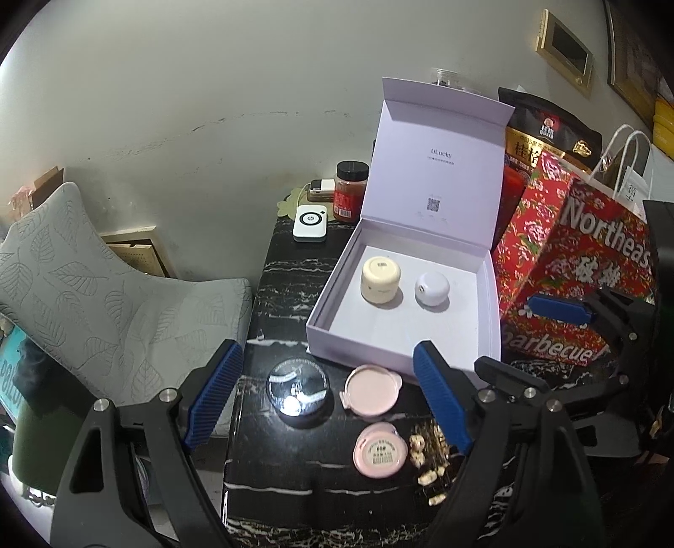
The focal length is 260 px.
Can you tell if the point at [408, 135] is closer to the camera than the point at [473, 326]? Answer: no
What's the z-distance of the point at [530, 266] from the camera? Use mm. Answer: 224 millimeters
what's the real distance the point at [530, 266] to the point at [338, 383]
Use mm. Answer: 258 millimeters
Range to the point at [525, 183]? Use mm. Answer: 365 millimeters
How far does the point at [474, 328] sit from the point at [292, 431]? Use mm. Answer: 275 millimeters
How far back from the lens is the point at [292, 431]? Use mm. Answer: 236 millimeters
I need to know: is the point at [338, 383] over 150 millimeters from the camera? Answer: yes
